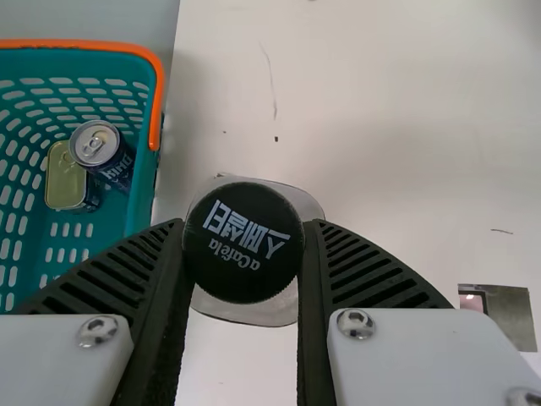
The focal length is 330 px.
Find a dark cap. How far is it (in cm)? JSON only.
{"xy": [243, 245], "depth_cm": 10.5}
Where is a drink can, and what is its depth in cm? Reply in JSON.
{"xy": [119, 167], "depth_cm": 36.7}
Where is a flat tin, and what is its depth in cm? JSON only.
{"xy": [64, 181], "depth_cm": 45.0}
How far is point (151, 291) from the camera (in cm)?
8.6
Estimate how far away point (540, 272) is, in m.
0.332
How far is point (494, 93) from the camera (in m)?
0.391
